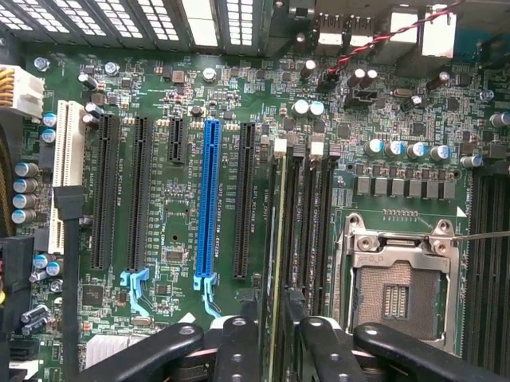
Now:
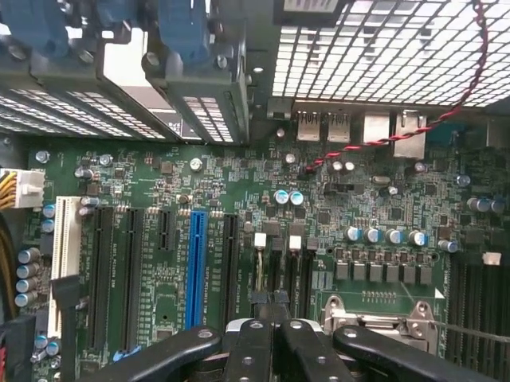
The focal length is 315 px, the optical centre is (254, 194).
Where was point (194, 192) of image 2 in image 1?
[207, 104]
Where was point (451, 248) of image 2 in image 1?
[475, 162]
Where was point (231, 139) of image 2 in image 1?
[250, 42]
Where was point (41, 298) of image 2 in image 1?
[39, 217]
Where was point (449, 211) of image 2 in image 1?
[471, 127]
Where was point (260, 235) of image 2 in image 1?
[280, 141]
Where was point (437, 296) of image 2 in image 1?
[458, 215]
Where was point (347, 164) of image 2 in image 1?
[370, 72]
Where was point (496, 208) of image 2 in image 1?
out of view
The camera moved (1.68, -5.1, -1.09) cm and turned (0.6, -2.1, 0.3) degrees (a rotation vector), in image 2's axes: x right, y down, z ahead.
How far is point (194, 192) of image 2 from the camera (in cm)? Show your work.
In image 1: (207, 104)
Lens distortion: small
With the camera's turn undone = (207, 104) rotated by (-0.6, 2.1, -0.3) degrees = (218, 108)
Disparity in y = 108 - 192 = -84 px
Pixels from centre = 108 - 194 = -86 px
Depth = (focal length * move down - pixels from centre * move ahead) / disparity = (315 * (-5.1) - (-86) * (-1.09)) / (-84) = (-1606.5 - 93.74) / (-84) = -1700.24 / (-84) = 20.2 cm
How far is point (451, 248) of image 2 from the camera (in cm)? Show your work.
In image 1: (475, 162)
Lens distortion: small
With the camera's turn undone = (475, 162) rotated by (-0.6, 2.1, -0.3) degrees = (492, 163)
Disparity in y = 163 - 248 = -85 px
Pixels from centre = 163 - 194 = -31 px
Depth = (focal length * move down - pixels from centre * move ahead) / disparity = (315 * (-5.1) - (-31) * (-1.09)) / (-85) = (-1606.5 - 33.79) / (-85) = -1640.29 / (-85) = 19.3 cm
